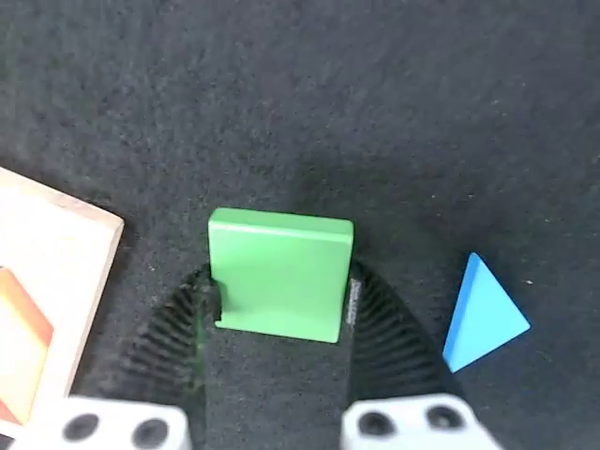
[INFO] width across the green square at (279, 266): 39 millimeters
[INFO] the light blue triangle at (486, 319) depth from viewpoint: 149 millimeters
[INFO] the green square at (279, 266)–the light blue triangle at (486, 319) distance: 80 millimeters
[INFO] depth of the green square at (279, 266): 119 millimeters
